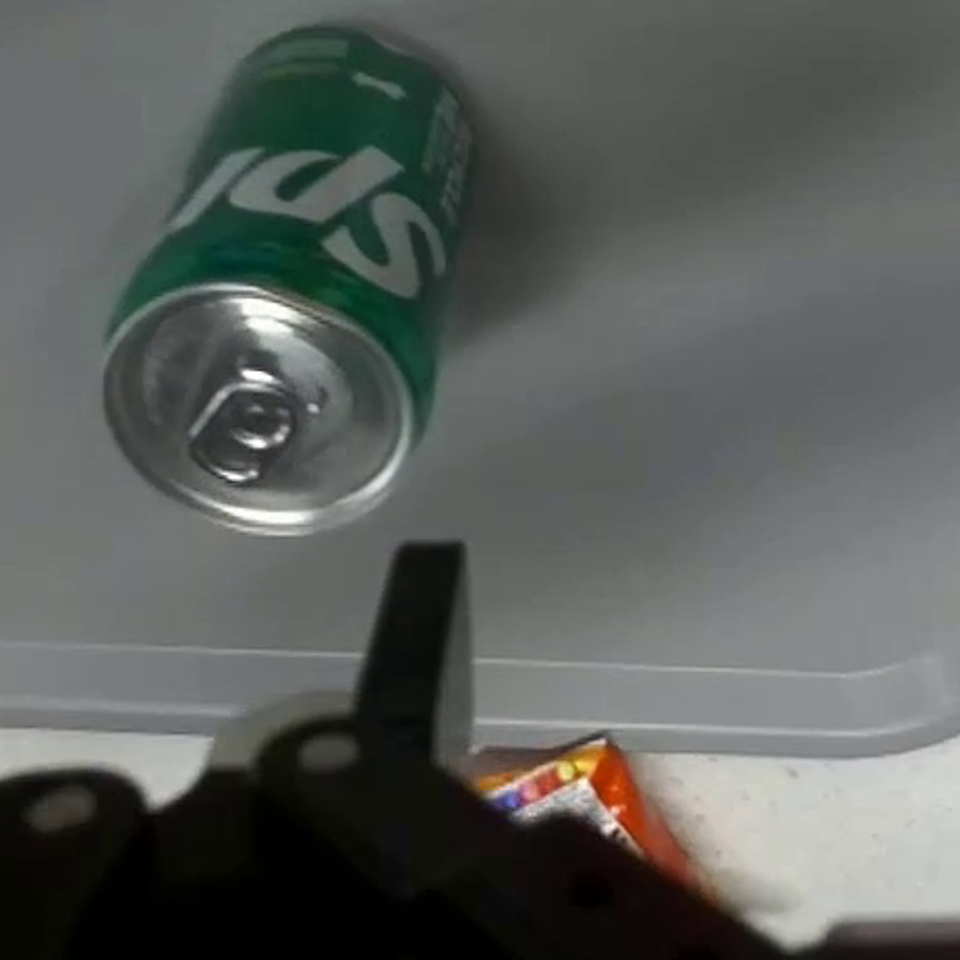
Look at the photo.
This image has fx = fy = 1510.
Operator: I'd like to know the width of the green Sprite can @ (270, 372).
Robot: About 0.052 m.
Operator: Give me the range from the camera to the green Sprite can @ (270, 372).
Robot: About 0.256 m.
